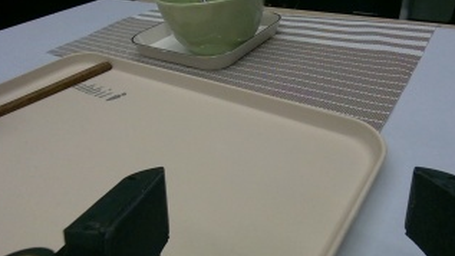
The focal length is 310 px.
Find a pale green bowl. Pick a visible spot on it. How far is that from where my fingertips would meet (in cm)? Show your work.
Where the fingertips would meet: at (285, 181), depth ≈ 11.2 cm
Pale green bowl: at (213, 25), depth ≈ 30.9 cm
Forward = object depth - fingertip depth = 30.9 - 11.2 = 19.7 cm
Right of the fingertips ≈ -5.6 cm
Down from the fingertips ≈ -14.4 cm
Straight-line distance = √(forward² + right² + down²) = √(19.7² + (-5.6)² + (-14.4)²) = 25.0 cm
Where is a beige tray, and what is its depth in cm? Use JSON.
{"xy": [270, 161], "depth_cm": 21.5}
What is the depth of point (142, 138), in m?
0.248
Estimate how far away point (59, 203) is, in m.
0.202
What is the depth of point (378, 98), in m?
0.265
